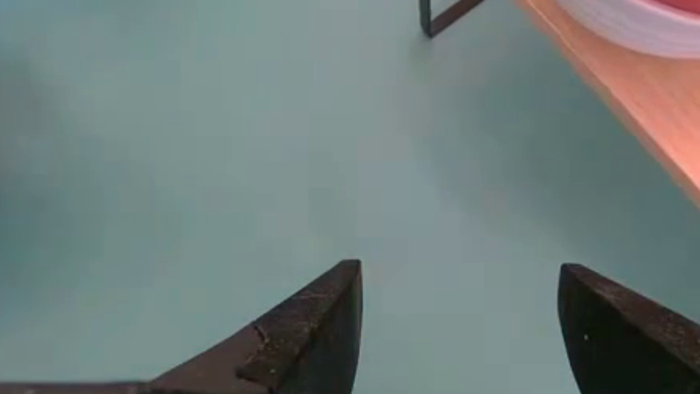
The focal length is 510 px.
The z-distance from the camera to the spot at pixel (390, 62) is 40 cm.
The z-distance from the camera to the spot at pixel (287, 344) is 7 cm.
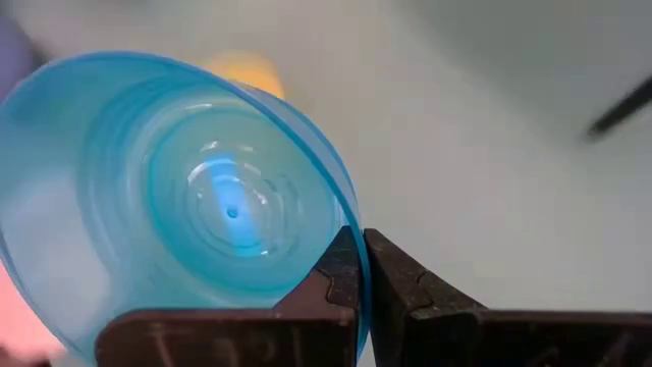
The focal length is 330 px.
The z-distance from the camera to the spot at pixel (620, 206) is 23 cm.
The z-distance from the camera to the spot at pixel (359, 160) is 30 cm.
